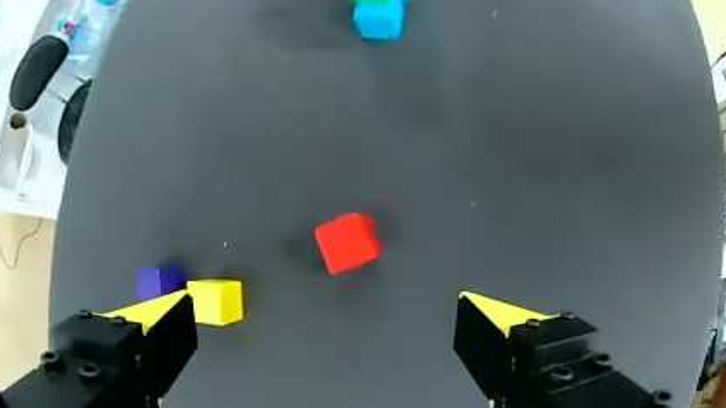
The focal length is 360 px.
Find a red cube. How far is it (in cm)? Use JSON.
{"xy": [346, 239], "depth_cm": 21.6}
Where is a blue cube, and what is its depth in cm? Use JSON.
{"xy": [377, 19], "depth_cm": 24.7}
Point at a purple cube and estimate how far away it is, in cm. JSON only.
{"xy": [156, 282], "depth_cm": 25.4}
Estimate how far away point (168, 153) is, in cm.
31.5
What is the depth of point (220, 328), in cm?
26.1
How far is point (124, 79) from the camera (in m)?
0.366
